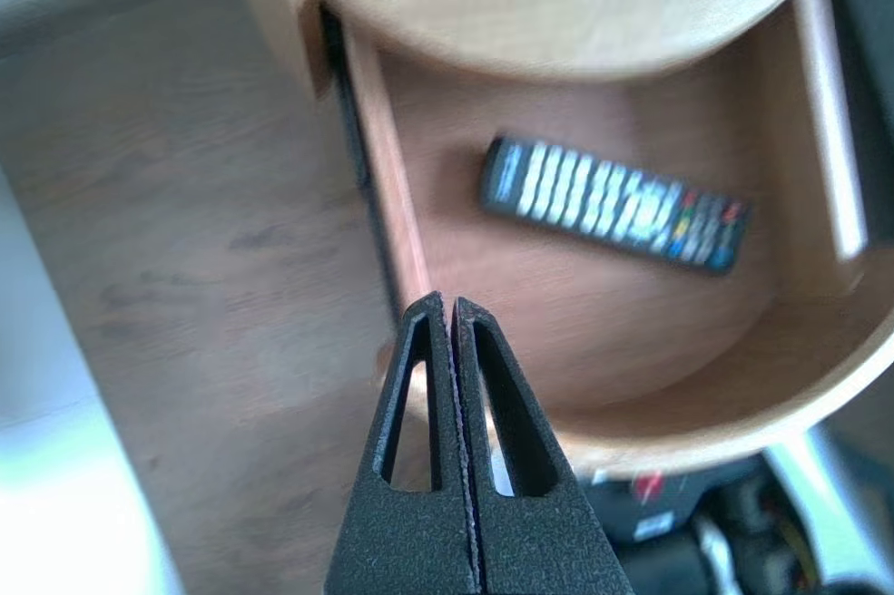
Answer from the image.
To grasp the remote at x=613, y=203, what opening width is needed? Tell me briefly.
About 53 millimeters across.
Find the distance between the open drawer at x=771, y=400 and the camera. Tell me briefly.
Roughly 336 millimeters from the viewpoint.
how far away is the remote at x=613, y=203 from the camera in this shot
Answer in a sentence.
The remote at x=613, y=203 sits about 393 millimeters away.
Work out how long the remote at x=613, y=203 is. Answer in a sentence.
It measures roughly 183 millimeters.
